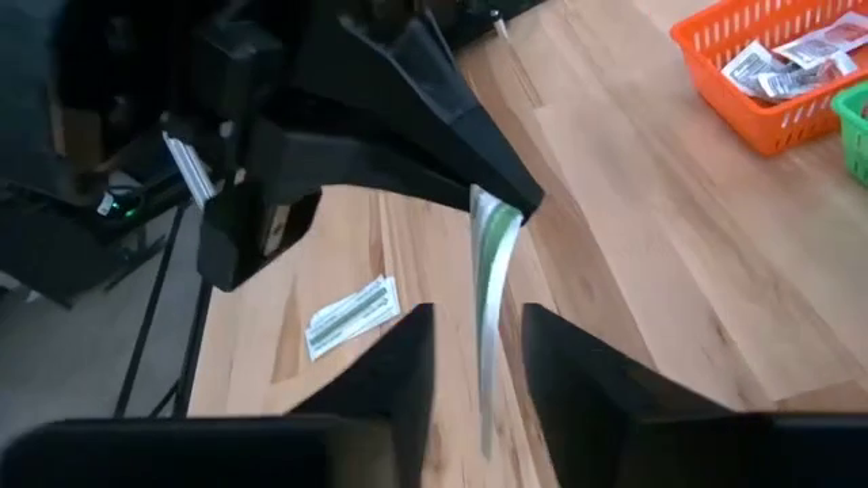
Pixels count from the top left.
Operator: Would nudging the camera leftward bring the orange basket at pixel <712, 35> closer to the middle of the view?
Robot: no
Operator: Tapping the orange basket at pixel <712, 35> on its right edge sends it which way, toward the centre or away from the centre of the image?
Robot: toward the centre
